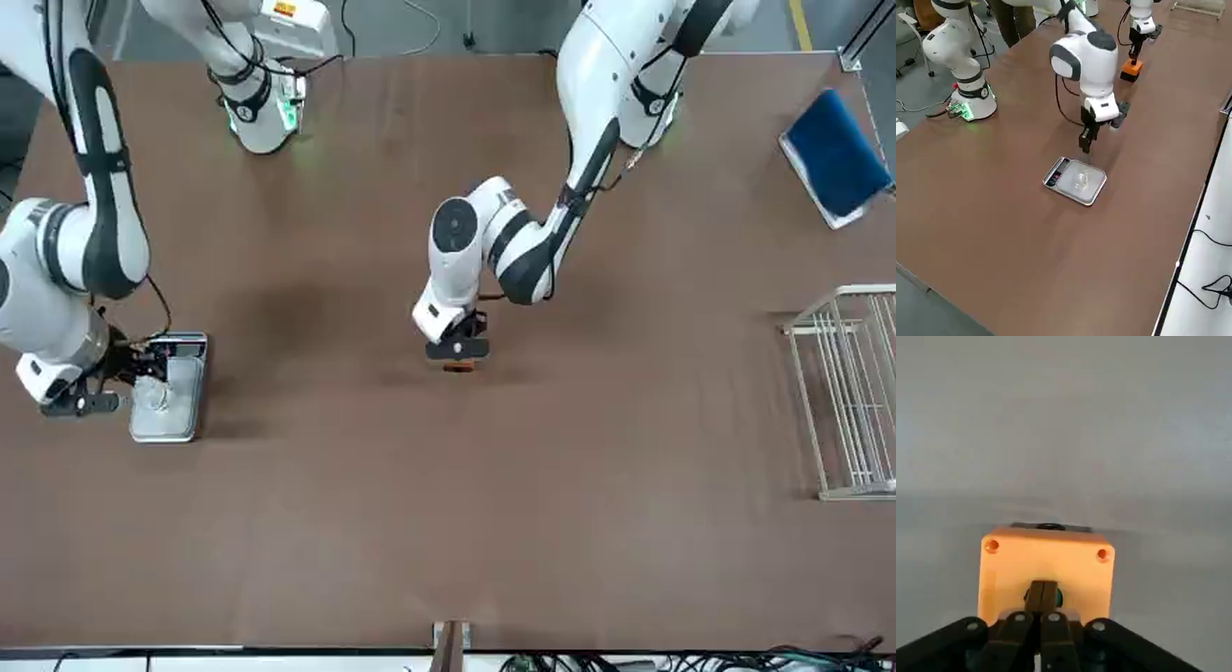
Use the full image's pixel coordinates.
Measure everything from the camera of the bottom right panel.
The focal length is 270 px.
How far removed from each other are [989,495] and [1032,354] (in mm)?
117

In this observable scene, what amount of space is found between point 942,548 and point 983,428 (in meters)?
0.11

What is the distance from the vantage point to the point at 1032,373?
21.5cm

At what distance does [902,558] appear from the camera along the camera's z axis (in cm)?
22.7

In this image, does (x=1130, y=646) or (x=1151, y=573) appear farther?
(x=1151, y=573)

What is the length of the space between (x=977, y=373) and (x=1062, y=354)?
0.07 metres

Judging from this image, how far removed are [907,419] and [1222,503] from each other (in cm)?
26.7

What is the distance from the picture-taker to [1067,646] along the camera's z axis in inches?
3.31

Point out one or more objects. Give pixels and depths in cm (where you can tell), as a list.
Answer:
- orange button box [1047,570]: 16.5 cm
- green button [1058,597]

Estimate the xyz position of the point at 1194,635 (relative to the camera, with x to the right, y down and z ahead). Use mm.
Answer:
(113, 115, 235)

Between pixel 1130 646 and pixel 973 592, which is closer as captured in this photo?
pixel 1130 646

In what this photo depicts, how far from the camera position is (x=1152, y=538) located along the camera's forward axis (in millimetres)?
227

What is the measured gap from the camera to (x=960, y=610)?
0.23m

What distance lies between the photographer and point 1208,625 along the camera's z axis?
0.770 feet

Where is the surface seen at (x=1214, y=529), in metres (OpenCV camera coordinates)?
(0.126, 0.021, 0.227)

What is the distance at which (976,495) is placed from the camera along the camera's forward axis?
223 millimetres

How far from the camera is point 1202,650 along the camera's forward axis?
0.777ft
